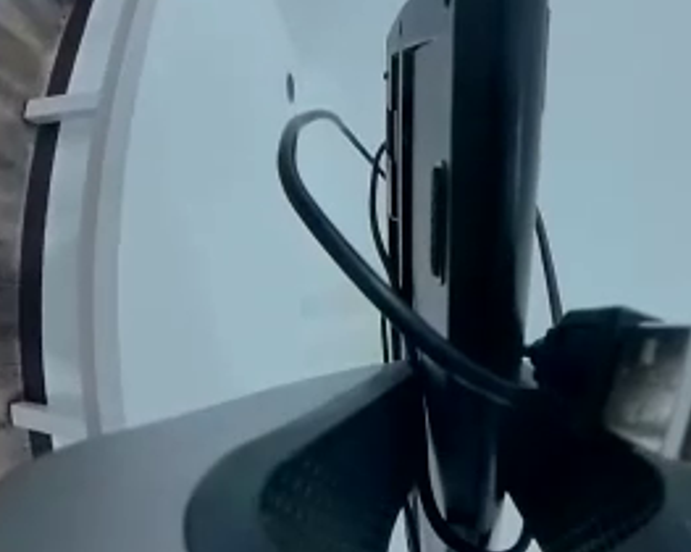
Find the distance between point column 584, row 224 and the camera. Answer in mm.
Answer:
850 mm.
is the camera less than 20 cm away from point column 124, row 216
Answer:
Nope.
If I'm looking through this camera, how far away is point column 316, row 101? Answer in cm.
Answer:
94.1 cm.
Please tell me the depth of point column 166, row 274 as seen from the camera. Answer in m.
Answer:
0.386 m.
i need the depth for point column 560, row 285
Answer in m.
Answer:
0.862 m.
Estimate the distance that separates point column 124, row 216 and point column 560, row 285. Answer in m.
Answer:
0.873 m.
